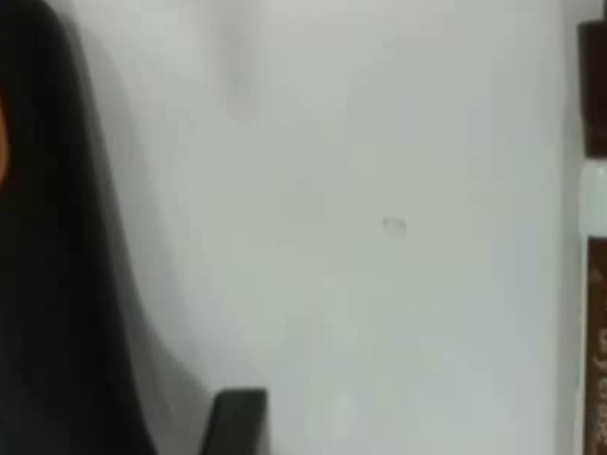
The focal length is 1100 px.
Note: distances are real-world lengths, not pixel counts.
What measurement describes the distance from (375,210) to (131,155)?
0.06 meters

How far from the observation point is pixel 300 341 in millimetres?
227

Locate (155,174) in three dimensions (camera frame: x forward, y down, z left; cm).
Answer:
(23.6, -1.1, 3.1)

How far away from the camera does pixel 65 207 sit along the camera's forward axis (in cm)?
22.3

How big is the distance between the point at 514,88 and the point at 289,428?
8.4 centimetres

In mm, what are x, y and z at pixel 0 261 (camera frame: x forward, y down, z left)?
(221, 7, 59)

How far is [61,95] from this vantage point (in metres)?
0.23

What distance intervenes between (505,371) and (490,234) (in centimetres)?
2.7

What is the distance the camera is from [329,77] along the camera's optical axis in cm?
21.9

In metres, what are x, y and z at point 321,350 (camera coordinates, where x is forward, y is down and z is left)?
(0.226, 0.025, -0.004)

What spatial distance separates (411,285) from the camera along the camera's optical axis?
0.712ft

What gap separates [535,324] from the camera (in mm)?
208

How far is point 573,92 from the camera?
0.661 ft

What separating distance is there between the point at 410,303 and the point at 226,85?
0.190 ft

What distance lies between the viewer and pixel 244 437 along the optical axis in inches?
5.38

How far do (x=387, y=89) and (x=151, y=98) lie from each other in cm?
5.1

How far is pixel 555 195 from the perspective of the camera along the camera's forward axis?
0.672ft

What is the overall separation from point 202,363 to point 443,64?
8.1 centimetres
